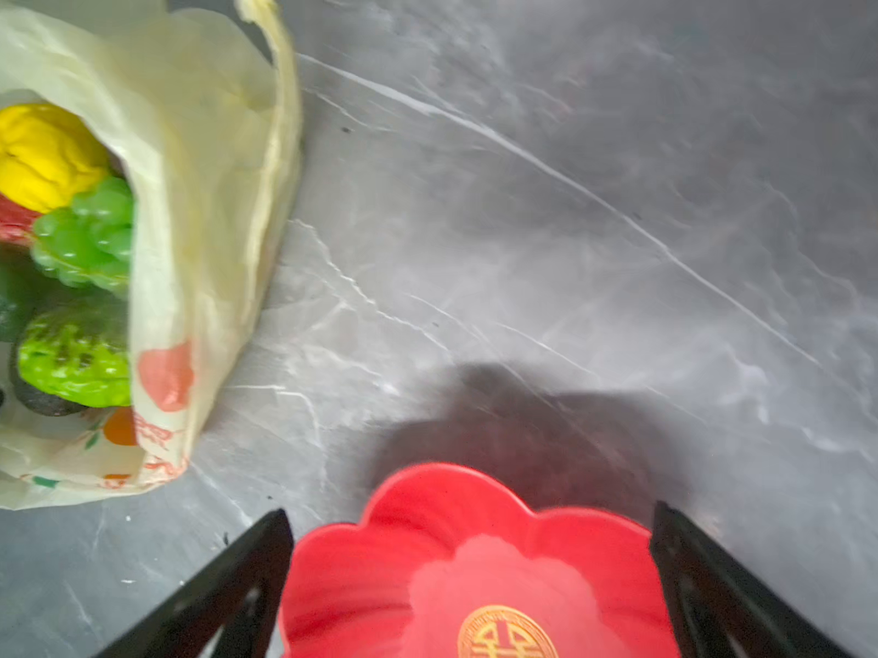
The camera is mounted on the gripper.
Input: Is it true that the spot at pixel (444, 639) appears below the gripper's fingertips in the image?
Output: Yes
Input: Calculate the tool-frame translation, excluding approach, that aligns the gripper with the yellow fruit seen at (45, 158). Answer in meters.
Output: Left: 0.245m and up: 0.071m
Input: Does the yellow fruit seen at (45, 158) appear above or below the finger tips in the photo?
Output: Above
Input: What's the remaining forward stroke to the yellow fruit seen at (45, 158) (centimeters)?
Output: About 16.7cm
